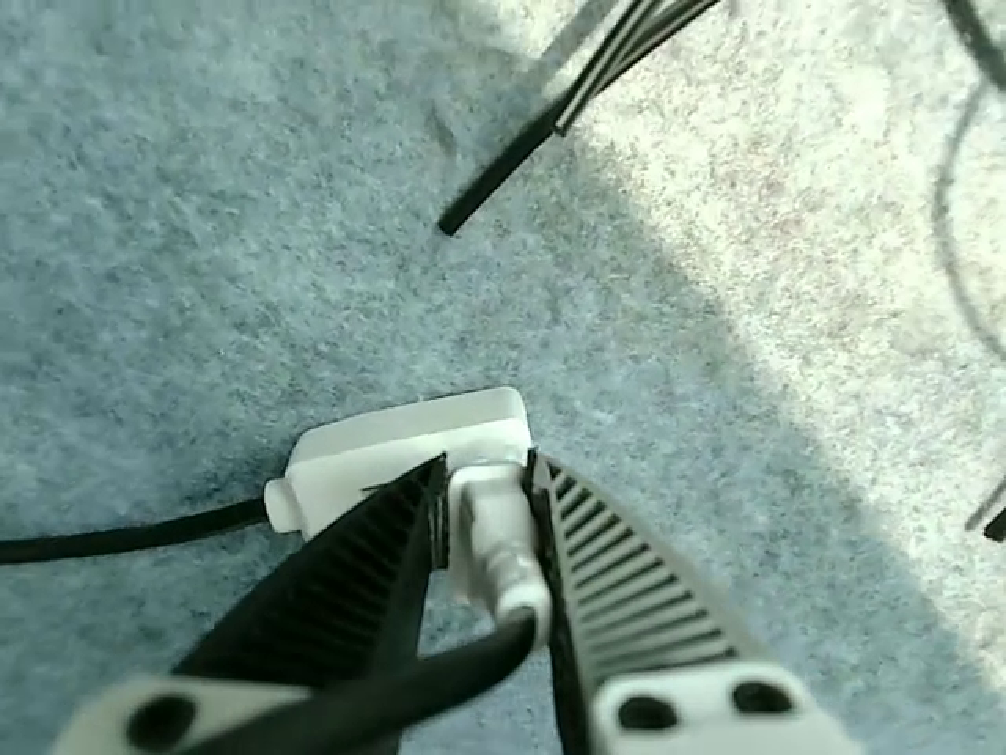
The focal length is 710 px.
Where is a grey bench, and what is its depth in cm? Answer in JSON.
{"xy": [189, 238], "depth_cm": 13.9}
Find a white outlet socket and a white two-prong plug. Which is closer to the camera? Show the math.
White outlet socket: pixel (392, 449), depth ≈ 14.1 cm
White two-prong plug: pixel (499, 552), depth ≈ 11.1 cm
Compare the depths: 11.1 < 14.1
Answer: white two-prong plug
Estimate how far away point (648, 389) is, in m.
0.168
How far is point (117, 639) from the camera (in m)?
0.167
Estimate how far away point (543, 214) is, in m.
0.149
